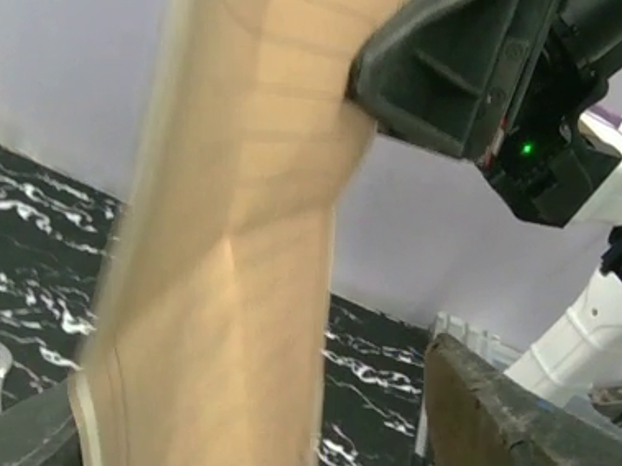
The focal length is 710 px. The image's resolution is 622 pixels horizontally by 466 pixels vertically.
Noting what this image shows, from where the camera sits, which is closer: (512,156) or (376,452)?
(512,156)

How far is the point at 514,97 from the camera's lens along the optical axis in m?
0.281

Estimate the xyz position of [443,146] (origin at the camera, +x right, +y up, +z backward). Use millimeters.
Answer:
(50, 32, -269)

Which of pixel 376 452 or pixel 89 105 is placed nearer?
pixel 376 452

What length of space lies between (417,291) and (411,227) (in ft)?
0.363

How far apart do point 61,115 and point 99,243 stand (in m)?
0.209

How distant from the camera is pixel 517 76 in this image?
0.899 ft

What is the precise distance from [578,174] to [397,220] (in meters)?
0.554

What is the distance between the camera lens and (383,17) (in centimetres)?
21.5

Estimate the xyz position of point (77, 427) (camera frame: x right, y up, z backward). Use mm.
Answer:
(-30, -25, -89)

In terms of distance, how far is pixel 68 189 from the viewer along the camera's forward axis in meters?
0.978

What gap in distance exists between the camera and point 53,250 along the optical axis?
88.3 centimetres

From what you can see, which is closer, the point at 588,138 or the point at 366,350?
the point at 588,138

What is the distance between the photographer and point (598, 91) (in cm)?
37.5

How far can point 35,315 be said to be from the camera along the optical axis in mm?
798

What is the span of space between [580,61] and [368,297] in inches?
27.08

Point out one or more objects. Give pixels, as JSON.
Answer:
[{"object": "letter", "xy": [228, 258]}]

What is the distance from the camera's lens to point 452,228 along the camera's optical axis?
0.943 metres
